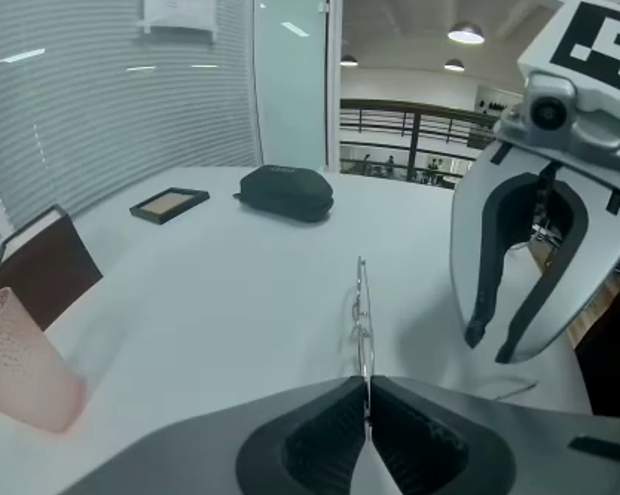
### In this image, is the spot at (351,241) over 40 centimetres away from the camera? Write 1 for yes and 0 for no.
0

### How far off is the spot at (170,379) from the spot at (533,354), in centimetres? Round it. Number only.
23

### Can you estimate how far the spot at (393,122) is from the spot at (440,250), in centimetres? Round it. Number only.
370

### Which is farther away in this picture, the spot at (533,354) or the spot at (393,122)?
spot at (393,122)

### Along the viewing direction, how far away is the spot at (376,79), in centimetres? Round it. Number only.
394

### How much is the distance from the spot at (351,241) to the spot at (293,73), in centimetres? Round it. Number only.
164

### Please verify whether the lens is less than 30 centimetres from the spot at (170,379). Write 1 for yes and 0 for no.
1

